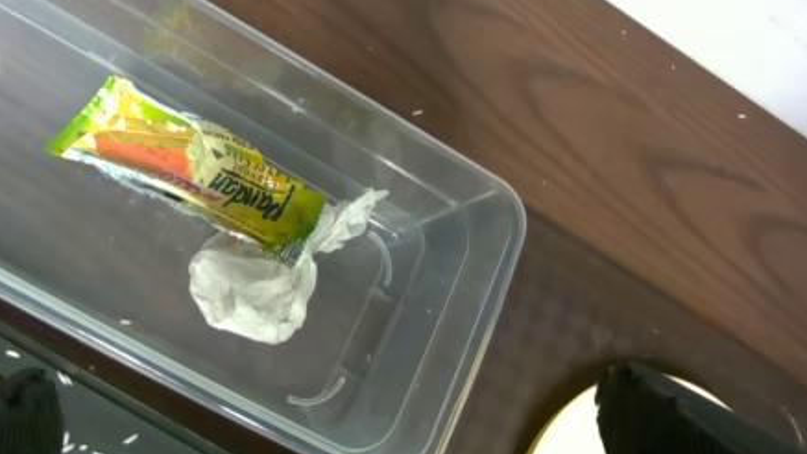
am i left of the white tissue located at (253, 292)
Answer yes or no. No
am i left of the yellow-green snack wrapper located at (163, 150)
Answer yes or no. No
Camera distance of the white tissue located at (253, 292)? 28.5 centimeters
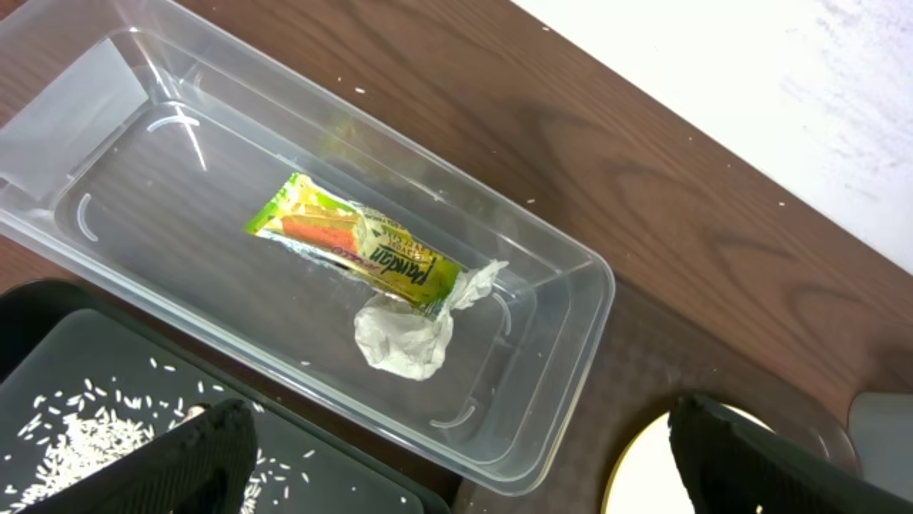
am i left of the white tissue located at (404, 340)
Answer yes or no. No
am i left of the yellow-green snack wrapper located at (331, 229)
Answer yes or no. No
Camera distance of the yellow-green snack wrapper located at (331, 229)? 30.1 centimeters
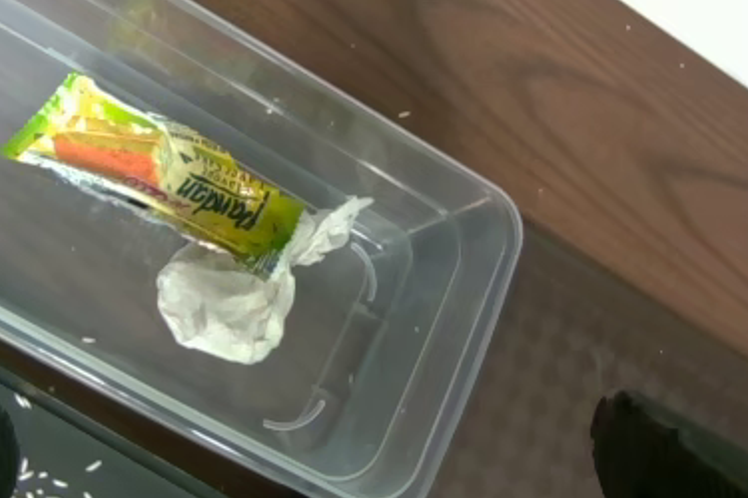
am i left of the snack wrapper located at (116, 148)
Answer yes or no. No
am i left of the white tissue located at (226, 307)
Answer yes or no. No
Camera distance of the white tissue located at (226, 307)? 28.6 centimeters
